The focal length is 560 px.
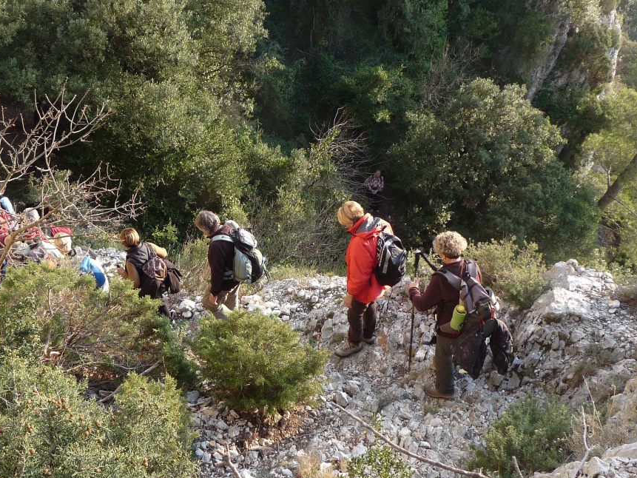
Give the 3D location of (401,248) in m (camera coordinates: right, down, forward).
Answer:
(0.76, 0.08, 5.36)

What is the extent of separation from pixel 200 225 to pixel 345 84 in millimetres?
11893

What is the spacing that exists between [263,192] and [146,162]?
9.80 ft

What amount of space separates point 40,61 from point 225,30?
4.06 metres

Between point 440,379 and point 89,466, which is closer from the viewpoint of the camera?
point 89,466

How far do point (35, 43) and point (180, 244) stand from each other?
4676mm

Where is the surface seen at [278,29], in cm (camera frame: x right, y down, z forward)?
(-127, -661, 1740)

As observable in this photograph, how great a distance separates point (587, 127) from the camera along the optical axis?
18860mm

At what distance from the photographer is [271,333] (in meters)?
4.81

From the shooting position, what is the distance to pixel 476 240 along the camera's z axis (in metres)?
15.0

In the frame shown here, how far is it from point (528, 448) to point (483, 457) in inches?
12.6

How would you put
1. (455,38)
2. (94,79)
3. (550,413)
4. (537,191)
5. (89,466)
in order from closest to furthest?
(89,466) < (550,413) < (94,79) < (537,191) < (455,38)

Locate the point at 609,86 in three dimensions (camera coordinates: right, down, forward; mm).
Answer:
(10030, -5338, 20372)

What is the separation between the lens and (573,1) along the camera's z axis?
18430 mm

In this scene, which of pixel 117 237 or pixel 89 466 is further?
pixel 117 237

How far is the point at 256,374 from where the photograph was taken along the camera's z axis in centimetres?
464

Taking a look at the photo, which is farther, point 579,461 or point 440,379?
point 440,379

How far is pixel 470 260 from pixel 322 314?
222 cm

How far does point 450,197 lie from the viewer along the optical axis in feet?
47.8

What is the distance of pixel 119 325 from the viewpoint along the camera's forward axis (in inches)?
194

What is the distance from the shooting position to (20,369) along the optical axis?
3.32 metres

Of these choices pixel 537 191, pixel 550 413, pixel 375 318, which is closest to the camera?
pixel 550 413

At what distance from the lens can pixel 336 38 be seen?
695 inches
